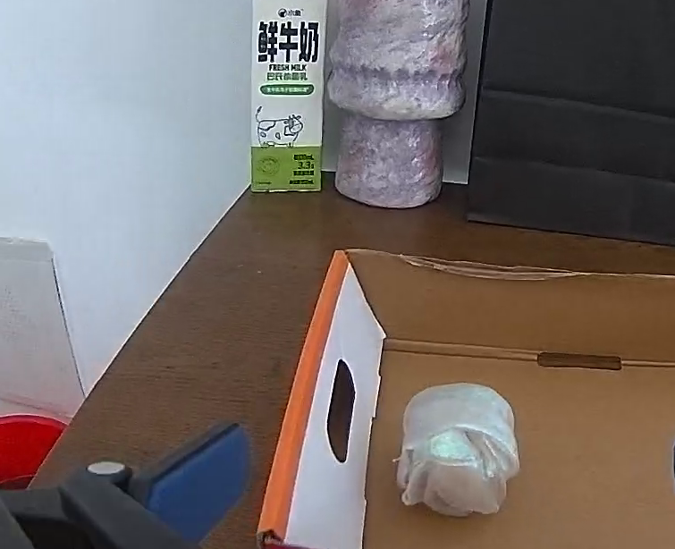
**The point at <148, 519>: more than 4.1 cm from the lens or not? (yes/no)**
yes

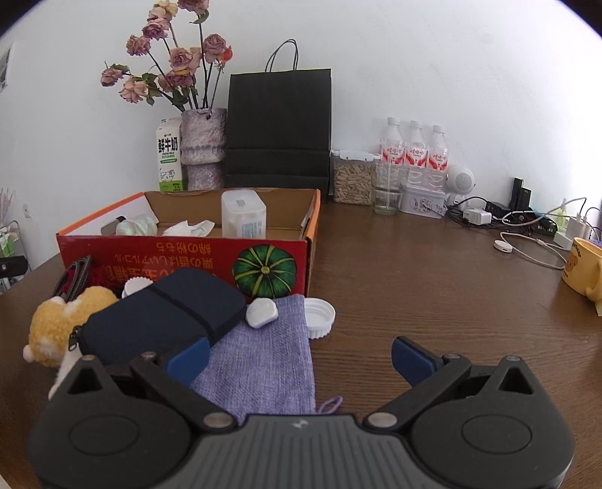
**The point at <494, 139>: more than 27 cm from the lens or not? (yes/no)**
yes

